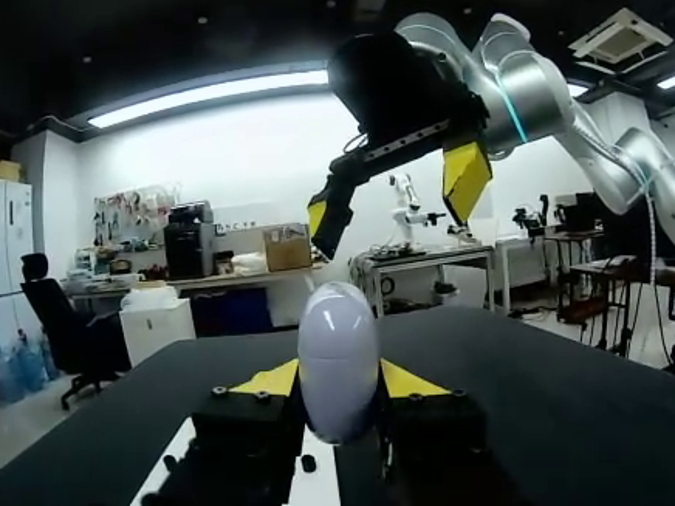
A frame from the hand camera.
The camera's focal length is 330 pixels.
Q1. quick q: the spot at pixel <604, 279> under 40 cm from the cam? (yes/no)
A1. no

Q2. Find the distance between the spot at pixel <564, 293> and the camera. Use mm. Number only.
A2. 2743

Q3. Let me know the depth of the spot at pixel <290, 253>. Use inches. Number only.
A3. 97.2

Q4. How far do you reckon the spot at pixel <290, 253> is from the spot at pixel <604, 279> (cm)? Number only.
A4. 208.3

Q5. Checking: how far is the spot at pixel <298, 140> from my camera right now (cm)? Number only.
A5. 305.9

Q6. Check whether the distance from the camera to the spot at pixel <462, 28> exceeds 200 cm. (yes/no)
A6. yes

